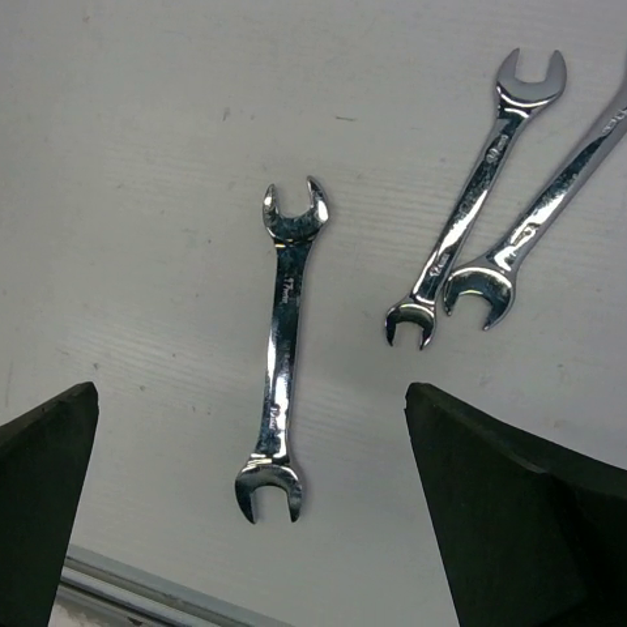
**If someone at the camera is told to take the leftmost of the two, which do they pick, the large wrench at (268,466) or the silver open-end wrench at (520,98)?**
the large wrench

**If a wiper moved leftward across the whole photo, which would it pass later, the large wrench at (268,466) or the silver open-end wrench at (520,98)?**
the large wrench

